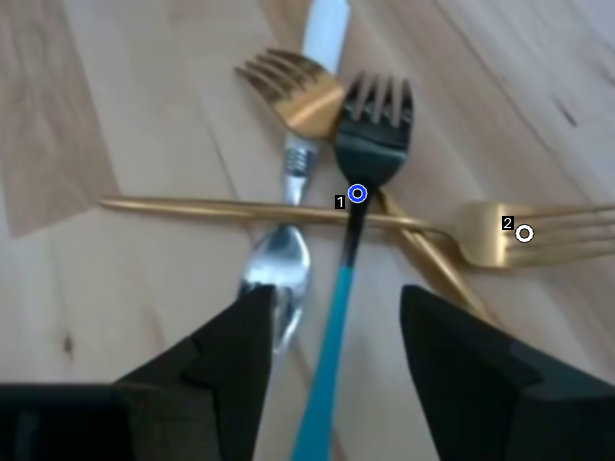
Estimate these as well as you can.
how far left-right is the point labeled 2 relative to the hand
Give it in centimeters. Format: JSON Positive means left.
{"left_cm": -7.3}
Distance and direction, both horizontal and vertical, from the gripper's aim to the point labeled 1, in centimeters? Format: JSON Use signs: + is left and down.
{"left_cm": -1.1, "down_cm": -1.6}
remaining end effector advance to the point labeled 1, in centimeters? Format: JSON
{"answer_cm": 5.0}
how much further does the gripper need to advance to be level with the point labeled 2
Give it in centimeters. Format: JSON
{"answer_cm": 4.8}
